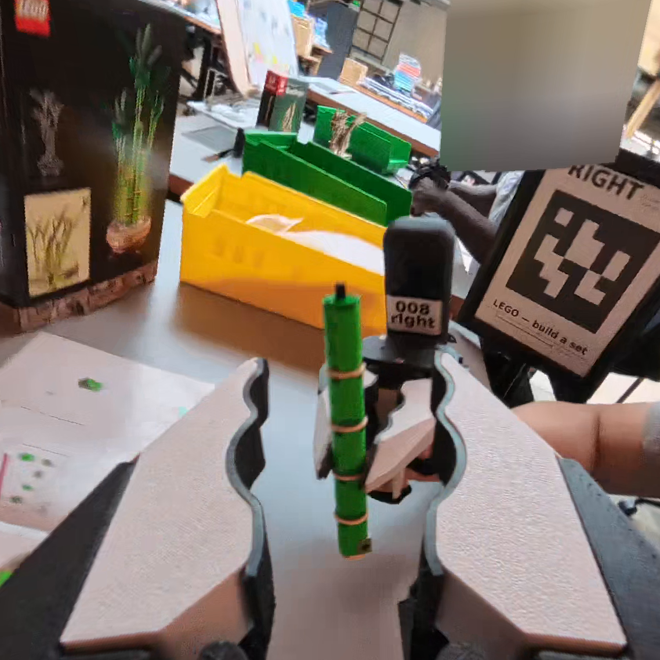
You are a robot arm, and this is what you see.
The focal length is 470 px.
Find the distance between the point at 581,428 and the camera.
17.3 in
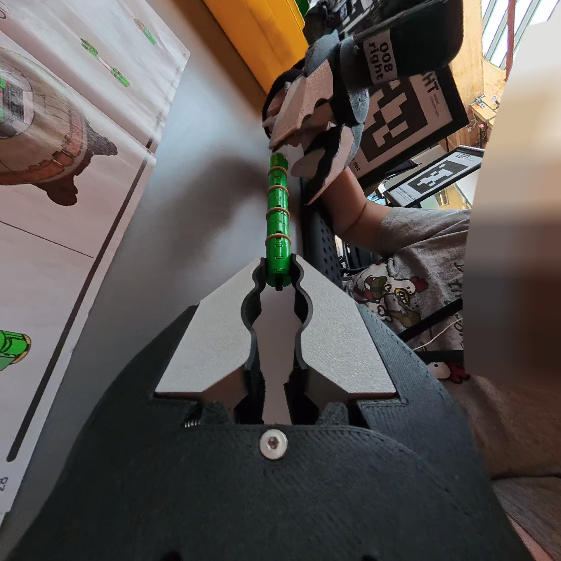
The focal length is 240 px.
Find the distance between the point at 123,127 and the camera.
6.2 in
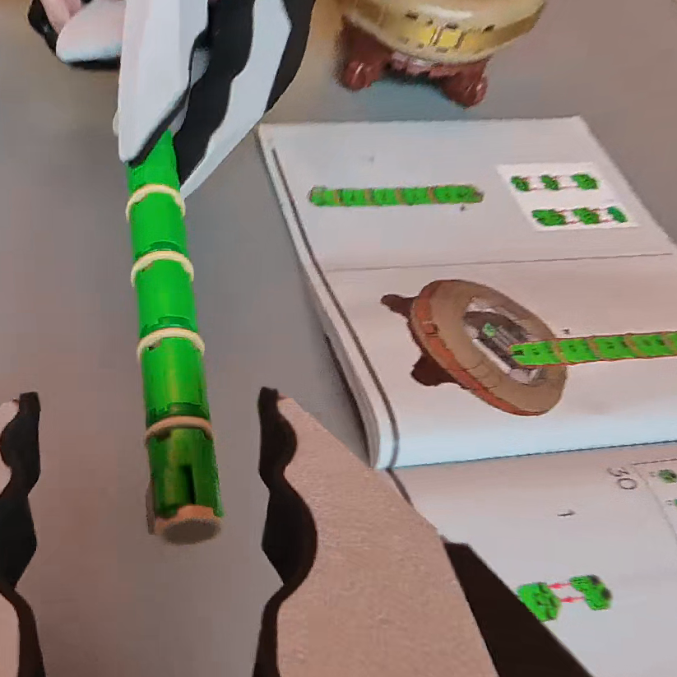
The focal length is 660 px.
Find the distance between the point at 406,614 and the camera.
3.2 in
